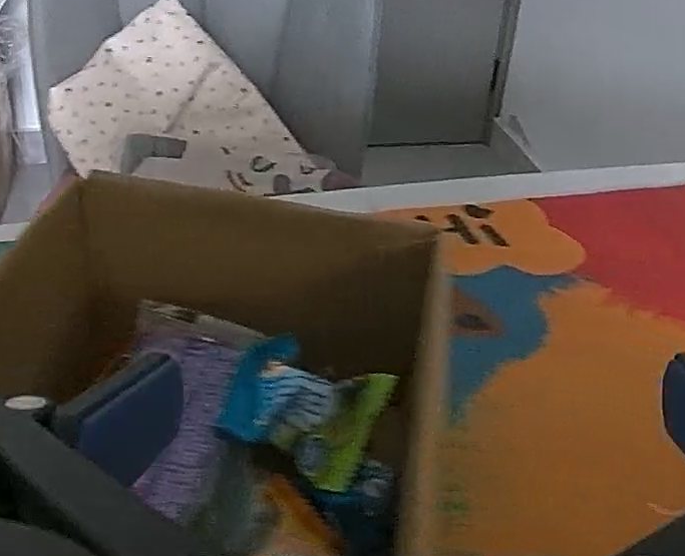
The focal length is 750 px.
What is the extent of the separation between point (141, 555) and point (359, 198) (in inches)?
17.35

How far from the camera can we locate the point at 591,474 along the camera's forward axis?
315 mm

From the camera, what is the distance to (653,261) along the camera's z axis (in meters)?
0.457

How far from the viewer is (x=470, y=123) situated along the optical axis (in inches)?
84.74

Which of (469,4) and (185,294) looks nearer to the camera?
(185,294)

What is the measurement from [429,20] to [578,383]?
5.711ft

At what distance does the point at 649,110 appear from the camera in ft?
4.708

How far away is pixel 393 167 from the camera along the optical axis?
80.04 inches

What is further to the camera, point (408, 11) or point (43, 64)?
point (408, 11)

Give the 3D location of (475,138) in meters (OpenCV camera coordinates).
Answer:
(0.396, -0.414, 2.178)

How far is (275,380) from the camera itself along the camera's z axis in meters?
0.252

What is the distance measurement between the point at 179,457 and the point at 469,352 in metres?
0.191

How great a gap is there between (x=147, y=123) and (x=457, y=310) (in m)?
0.617

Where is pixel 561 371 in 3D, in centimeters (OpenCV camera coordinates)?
(11.0, 4.9, 37.0)

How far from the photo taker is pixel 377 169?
6.664ft

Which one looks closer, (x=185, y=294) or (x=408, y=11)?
(x=185, y=294)

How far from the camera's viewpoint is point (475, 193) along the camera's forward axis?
51.3 centimetres

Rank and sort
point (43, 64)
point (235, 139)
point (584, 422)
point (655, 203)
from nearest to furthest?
1. point (584, 422)
2. point (655, 203)
3. point (43, 64)
4. point (235, 139)

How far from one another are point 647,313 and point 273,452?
0.848 feet

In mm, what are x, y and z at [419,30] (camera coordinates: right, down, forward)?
(204, -669, 1941)

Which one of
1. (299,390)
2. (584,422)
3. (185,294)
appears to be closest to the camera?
(299,390)

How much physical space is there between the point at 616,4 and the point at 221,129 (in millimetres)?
1026

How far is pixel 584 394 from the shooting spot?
1.170 feet
